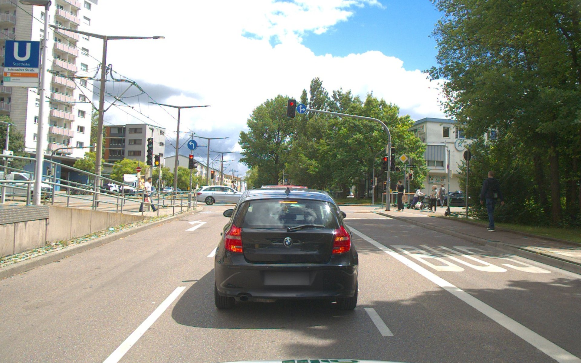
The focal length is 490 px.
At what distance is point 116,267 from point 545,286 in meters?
7.13

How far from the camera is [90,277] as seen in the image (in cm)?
771

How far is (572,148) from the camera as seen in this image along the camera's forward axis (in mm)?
19095

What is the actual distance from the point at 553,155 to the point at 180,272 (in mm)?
16709

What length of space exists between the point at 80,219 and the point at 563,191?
21.5m

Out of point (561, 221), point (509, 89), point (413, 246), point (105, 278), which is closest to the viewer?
point (105, 278)

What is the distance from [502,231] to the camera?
1595cm

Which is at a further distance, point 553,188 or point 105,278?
point 553,188

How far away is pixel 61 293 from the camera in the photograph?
6.60 metres

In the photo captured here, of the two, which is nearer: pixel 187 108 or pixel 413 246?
pixel 413 246

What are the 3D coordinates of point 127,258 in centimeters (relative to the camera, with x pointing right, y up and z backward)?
(-335, -152, -975)

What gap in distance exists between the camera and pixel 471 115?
1411 cm

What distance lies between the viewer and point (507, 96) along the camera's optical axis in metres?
14.1

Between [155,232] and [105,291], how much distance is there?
8.19 metres

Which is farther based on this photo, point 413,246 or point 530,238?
point 530,238

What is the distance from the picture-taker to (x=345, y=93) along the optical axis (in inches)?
2822

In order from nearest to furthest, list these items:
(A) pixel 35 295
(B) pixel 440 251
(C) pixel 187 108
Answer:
(A) pixel 35 295 → (B) pixel 440 251 → (C) pixel 187 108

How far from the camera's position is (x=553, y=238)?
13.5 metres

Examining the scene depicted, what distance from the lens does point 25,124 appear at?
258 ft

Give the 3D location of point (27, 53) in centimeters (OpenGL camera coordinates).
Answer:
(-545, 242, -994)

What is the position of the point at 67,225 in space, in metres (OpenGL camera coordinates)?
(-5.08, -1.00, -10.91)

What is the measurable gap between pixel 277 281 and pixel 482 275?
4.80 meters

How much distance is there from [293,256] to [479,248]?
27.8ft
